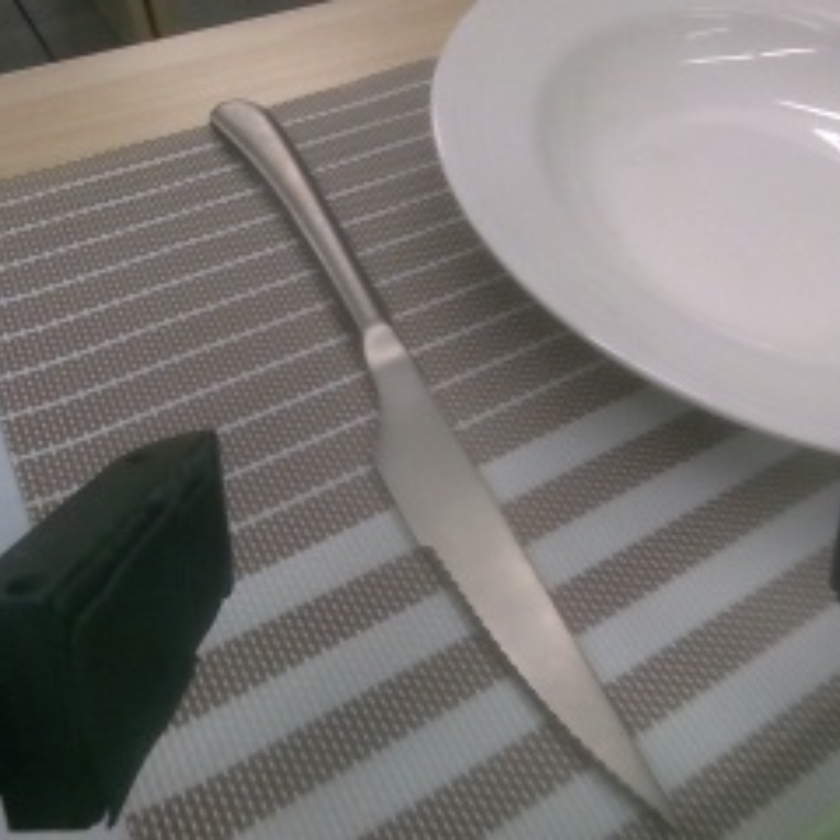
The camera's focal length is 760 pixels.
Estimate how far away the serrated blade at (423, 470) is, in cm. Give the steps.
Physical size ≈ 2.0 cm
Edges: (389, 491), (462, 448)
Size in pixels = √((462 − 389)² + (491 − 448)²) = 85 px
Distance from the camera = focal length × physical size / size in pixels = 760 × 2.0 / 85 = 17.9 cm
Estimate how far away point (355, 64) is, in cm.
29.8
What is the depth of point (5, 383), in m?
0.184
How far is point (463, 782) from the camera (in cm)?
14.3
